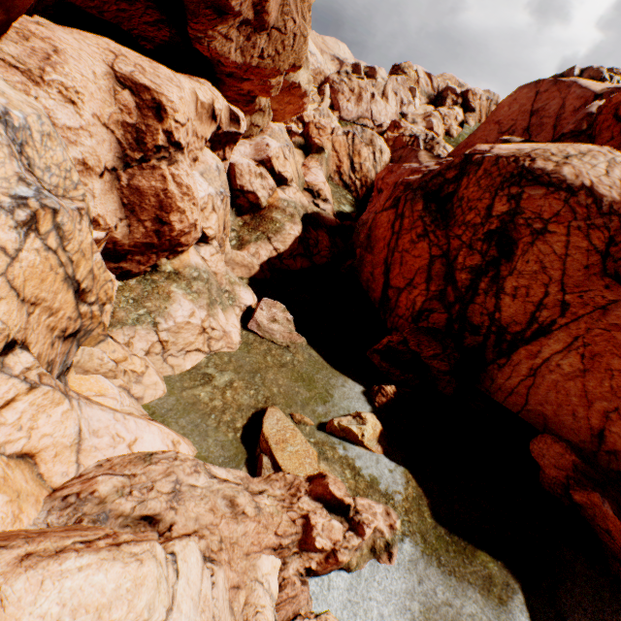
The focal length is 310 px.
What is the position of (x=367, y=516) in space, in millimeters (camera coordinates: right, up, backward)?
(1717, -6236, -9391)

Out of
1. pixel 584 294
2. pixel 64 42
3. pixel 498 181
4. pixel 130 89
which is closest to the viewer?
pixel 64 42

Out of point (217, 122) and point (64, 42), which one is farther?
point (217, 122)

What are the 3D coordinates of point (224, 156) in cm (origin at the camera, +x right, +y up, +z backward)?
(-620, 1111, -2242)

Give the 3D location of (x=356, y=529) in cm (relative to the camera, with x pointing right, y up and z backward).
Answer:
(135, -641, -909)

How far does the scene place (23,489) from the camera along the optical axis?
6.38 metres

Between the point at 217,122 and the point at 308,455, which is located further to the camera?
the point at 217,122

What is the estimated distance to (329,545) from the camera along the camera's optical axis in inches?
340

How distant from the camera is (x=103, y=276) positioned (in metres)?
10.2

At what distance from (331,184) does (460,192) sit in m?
23.4

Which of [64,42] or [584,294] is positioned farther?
[584,294]

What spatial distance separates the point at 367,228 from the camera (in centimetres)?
2445

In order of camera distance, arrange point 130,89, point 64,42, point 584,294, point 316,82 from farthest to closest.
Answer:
point 316,82
point 584,294
point 130,89
point 64,42

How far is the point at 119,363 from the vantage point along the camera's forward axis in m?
11.8

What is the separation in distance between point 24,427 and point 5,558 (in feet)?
14.4

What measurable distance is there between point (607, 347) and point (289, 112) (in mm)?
31069

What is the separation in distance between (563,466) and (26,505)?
52.5 feet

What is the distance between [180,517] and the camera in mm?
7121

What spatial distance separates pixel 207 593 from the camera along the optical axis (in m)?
5.23

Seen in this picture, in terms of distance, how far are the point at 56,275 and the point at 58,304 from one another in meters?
0.90

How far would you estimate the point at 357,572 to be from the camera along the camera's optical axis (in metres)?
9.38

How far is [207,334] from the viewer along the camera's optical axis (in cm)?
1525

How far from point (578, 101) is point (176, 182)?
39201 mm
